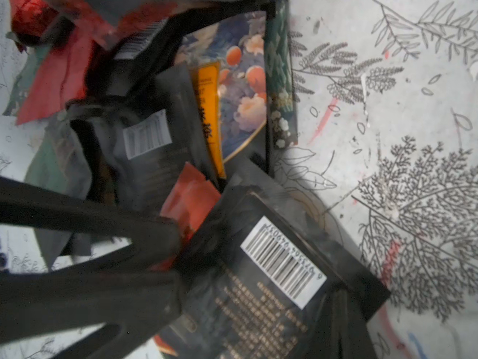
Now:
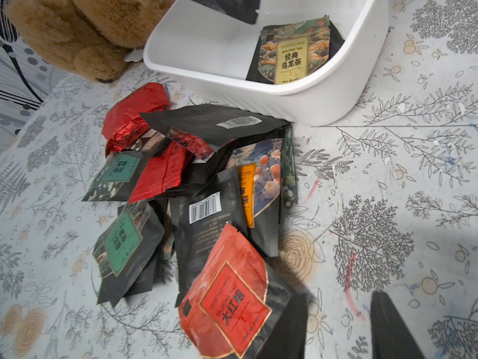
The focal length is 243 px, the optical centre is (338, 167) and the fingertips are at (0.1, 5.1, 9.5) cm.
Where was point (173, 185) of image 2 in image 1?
[75, 95]
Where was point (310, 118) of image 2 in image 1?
out of view
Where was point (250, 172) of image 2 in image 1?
[211, 80]
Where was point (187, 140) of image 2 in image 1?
[77, 7]
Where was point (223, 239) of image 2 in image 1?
[180, 189]
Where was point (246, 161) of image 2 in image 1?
[204, 58]
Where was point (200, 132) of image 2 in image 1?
out of view
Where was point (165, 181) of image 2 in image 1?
[65, 89]
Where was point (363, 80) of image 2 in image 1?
out of view
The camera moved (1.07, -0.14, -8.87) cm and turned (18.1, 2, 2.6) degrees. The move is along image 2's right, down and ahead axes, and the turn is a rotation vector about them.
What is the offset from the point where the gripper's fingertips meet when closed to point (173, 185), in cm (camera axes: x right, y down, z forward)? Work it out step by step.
Same point in image 1: (75, 95)
Lens distortion: small
Corrected for the turn = (75, 95) rotated by (-18.1, -2, -2.6) degrees = (64, 185)
Shift in x = 64 - 173 = -109 px
Pixels from centre = 64 - 338 = -274 px
Depth = (focal length * move right - pixels from centre * move ahead) / shift = (243 * 1.07 - (-274) * (-8.87)) / (-109) = (260.01 - 2430.38) / (-109) = -2170.37 / (-109) = 19.9 cm
Right of the camera = (x - centre x) * depth / focal length = (173 - 338) * 19.9 / 243 = -13.5 cm
Down from the camera = (y - centre y) * depth / focal length = (185 - 167) * 19.9 / 243 = 1.5 cm
From the fingertips = (right, down, depth) - fingertips = (-13.5, 1.5, 19.9) - (0.1, 5.1, 9.5) = (-13.6, -3.6, 10.4) cm
Would closing now pinch that exact spot? no
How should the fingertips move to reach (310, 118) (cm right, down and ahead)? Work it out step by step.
Same point in image 1: out of view, so can't triangulate
Depth: about 20.4 cm
Right of the camera: about -2.4 cm
Down from the camera: about -3.8 cm
From the fingertips = (right, down, depth) - fingertips = (-2.4, -3.8, 20.4) - (0.1, 5.1, 9.5) = (-2.5, -8.9, 10.9) cm
Would closing now pinch that exact spot? no
